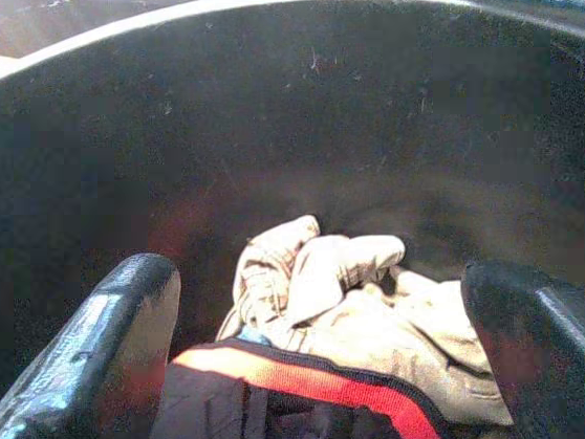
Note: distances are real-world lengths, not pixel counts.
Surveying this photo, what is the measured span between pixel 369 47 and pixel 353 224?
11.4 cm

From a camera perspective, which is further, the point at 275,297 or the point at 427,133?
the point at 275,297

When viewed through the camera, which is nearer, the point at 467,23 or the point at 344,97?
the point at 467,23

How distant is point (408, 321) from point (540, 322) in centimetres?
17.0

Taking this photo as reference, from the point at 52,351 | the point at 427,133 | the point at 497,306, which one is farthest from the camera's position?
the point at 427,133

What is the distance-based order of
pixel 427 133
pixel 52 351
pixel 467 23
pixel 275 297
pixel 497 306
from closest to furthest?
pixel 52 351 → pixel 497 306 → pixel 467 23 → pixel 427 133 → pixel 275 297

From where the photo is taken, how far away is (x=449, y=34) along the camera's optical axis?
0.541 feet

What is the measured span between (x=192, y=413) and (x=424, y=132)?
0.179 meters

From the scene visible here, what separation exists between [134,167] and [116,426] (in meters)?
0.194

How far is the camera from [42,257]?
23.3cm

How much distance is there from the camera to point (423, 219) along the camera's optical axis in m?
0.245

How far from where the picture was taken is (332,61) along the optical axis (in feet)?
0.646

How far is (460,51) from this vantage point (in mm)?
168

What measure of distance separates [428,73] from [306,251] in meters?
0.120

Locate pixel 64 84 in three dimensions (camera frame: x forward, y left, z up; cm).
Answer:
(20.2, 10.8, 6.4)

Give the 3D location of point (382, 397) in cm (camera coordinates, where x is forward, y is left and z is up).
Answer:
(21.3, -4.5, -8.9)

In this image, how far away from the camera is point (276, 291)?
25.6 cm

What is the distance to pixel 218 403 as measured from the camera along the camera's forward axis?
0.218 m

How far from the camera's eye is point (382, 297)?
0.258 meters

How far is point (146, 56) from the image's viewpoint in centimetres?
20.5

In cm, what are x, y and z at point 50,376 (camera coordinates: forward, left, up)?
(5.8, 3.4, -2.2)

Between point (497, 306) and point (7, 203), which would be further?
point (7, 203)

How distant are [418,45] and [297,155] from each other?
88 mm
